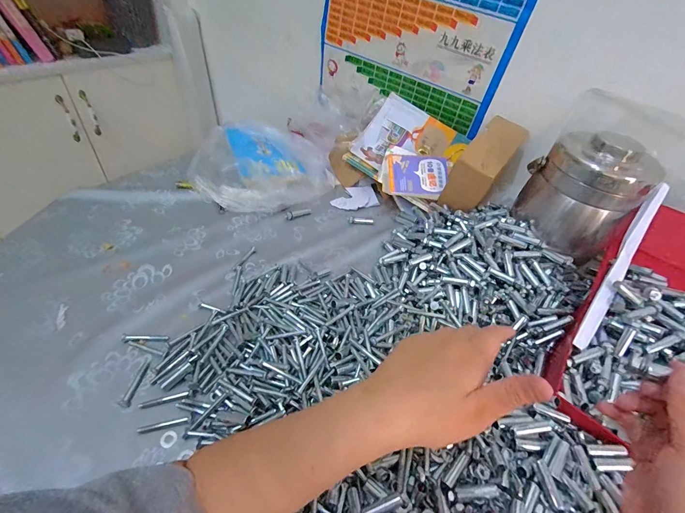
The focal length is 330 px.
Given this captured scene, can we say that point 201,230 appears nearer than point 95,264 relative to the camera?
No

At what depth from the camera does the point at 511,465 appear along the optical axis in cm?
32.4

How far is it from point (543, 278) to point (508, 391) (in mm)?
353

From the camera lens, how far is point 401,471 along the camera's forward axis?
13.02 inches

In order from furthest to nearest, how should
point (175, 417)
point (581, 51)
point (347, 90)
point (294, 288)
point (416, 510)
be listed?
point (347, 90)
point (581, 51)
point (294, 288)
point (175, 417)
point (416, 510)

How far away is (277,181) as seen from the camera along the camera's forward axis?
2.290 ft

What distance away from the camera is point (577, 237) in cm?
53.6

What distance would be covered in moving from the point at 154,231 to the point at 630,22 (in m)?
0.878

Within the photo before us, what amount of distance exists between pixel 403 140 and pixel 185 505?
28.43 inches

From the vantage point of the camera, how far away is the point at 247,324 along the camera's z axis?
0.443 meters

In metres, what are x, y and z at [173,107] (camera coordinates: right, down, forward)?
(-0.678, -0.600, 1.316)

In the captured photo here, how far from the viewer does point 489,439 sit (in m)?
0.342

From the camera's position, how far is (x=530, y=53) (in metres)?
0.615

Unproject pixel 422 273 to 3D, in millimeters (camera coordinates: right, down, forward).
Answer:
(133, 28, 545)

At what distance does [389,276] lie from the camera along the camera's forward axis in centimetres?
55.8

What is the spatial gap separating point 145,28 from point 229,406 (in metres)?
1.385

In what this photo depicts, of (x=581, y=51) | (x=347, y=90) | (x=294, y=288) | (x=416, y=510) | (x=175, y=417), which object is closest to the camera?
(x=416, y=510)

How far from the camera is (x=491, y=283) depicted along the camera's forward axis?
0.512 metres

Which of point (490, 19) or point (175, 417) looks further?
point (490, 19)

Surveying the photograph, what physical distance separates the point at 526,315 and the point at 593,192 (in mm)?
218

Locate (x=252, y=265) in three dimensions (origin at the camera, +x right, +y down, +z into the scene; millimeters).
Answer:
(-149, 16, 542)

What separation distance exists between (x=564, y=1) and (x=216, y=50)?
3.803ft

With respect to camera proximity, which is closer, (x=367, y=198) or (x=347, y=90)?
(x=367, y=198)
